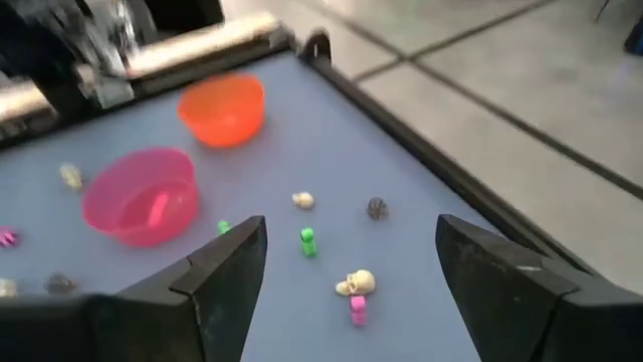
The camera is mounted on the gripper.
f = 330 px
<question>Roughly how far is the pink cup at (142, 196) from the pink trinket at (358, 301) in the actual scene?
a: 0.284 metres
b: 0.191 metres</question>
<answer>a</answer>
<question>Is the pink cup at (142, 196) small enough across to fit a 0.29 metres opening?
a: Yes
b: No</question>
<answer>a</answer>
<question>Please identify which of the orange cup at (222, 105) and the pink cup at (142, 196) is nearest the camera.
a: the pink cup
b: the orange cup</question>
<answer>a</answer>
